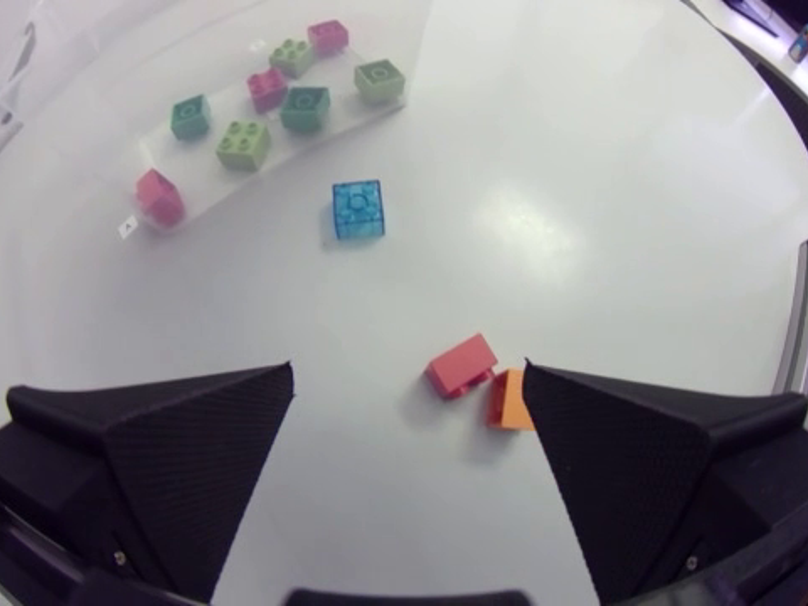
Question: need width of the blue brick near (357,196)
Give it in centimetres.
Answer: It measures about 3.1 centimetres.

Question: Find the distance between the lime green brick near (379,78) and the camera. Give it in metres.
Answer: 0.247 metres, roughly.

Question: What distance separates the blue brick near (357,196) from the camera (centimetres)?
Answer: The blue brick near (357,196) sits about 24.1 centimetres away.

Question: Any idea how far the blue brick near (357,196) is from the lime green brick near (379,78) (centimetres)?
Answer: About 9.1 centimetres apart.

